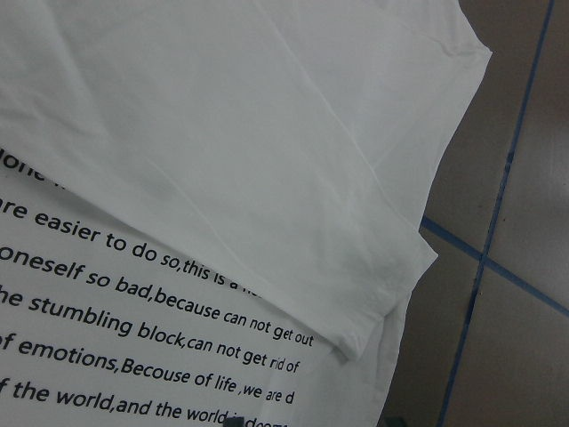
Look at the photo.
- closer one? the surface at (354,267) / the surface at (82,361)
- the surface at (82,361)
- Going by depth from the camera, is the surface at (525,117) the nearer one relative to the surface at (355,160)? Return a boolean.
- false
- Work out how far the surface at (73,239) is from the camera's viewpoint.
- 230 millimeters
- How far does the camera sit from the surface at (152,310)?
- 257 millimeters
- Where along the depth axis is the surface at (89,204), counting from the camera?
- 234 millimeters
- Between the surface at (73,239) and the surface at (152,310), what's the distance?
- 63 millimeters
